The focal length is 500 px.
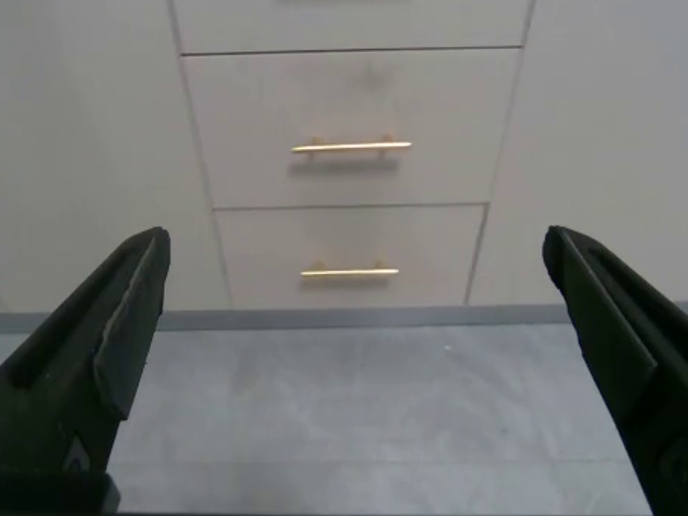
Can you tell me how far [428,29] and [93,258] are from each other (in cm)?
61.2

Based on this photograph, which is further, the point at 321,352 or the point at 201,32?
the point at 321,352

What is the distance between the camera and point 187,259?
2.637 feet

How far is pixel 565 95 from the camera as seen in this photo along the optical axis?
2.046ft

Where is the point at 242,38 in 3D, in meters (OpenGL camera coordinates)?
(-0.115, 0.249, -0.561)

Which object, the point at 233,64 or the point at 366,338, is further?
the point at 366,338

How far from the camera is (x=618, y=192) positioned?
2.396 ft

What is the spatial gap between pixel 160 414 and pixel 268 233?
0.327 metres

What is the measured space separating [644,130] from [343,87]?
15.59 inches

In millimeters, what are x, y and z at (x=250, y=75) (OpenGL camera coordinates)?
(-112, 218, -591)

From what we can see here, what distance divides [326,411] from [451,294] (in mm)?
293

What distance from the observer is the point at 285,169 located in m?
0.684

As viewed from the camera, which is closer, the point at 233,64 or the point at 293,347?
the point at 233,64

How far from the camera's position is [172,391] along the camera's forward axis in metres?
0.800

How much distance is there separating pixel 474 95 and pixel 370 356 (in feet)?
1.448

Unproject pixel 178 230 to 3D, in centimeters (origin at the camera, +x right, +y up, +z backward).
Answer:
(-25.5, 4.2, -76.3)

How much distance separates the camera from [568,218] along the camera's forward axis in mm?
760

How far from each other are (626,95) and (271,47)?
1.427 feet

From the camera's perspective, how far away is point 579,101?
2.065 ft

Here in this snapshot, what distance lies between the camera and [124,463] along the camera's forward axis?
71.2cm

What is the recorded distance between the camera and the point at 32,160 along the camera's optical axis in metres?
0.672
